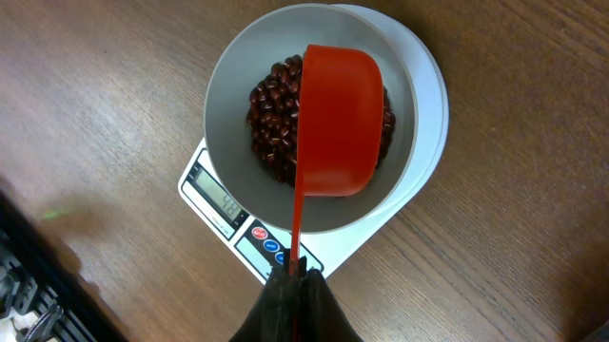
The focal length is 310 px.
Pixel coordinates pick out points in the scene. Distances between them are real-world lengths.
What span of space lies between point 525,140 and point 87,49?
1.343ft

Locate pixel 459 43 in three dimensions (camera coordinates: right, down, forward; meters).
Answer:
(0.106, -0.086, 0.207)

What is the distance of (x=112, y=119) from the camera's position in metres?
0.33

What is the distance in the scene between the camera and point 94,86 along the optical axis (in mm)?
328

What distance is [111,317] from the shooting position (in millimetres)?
372

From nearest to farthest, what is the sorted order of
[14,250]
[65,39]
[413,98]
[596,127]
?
[413,98] → [596,127] → [65,39] → [14,250]

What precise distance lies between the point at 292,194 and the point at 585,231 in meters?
0.19

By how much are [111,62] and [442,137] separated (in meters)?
0.32

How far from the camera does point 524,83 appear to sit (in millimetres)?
197

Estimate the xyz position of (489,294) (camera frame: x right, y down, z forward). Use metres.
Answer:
(0.136, 0.090, 0.221)

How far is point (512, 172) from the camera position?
206mm

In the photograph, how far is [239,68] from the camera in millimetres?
183

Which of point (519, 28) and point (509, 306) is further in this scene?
point (509, 306)

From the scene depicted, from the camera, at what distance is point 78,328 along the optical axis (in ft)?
1.21

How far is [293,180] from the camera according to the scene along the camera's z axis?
0.20 m

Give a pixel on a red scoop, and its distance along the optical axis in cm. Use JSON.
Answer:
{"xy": [339, 120], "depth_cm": 8.8}

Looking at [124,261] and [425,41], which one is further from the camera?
[124,261]

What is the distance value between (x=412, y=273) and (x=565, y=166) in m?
0.12
